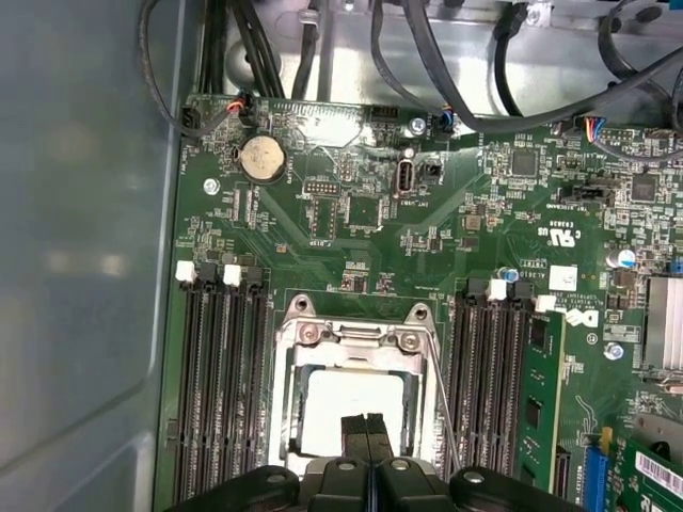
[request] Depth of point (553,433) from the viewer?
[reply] 16.5 cm.
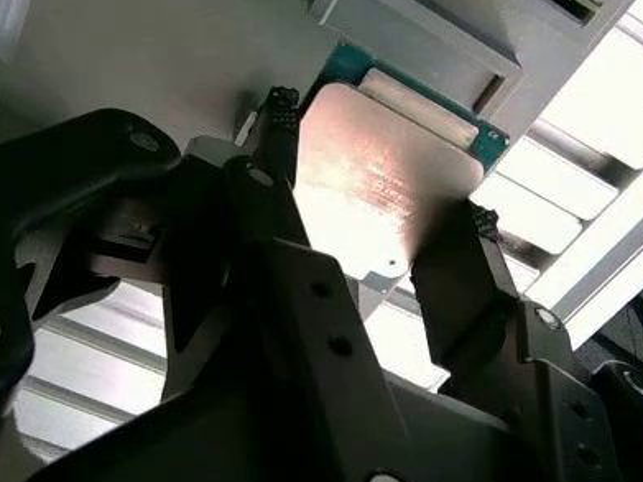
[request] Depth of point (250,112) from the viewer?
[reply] 18.6 cm.
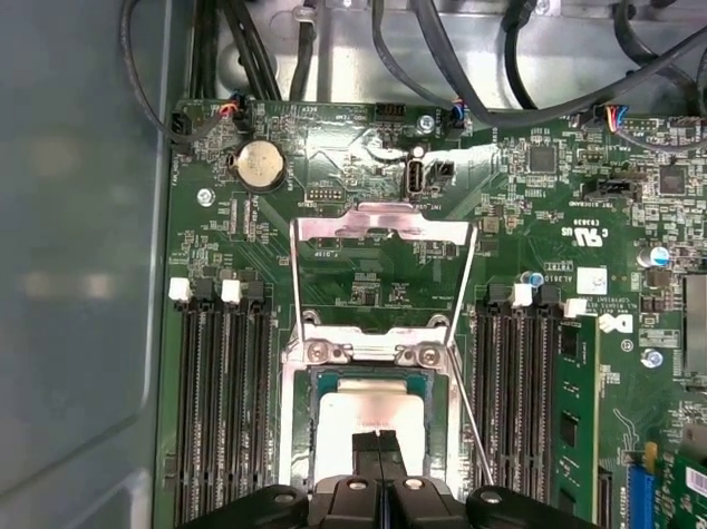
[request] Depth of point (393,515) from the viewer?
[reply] 10.6 cm.
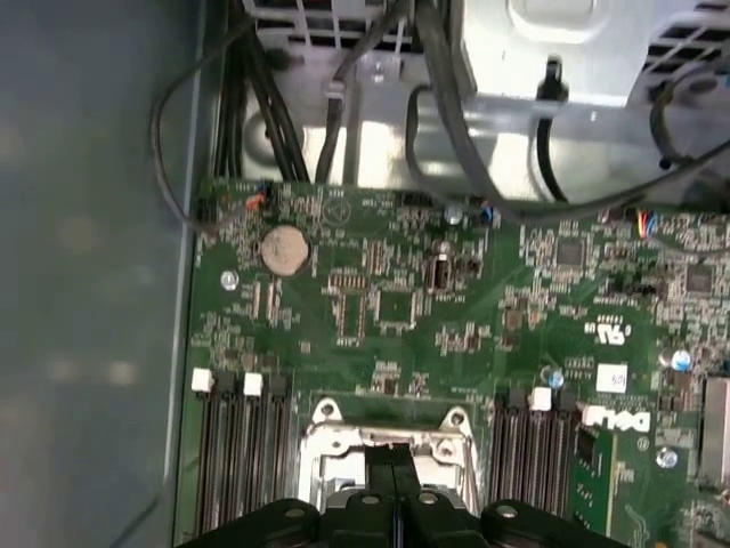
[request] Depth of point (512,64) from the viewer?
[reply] 11.5 cm.
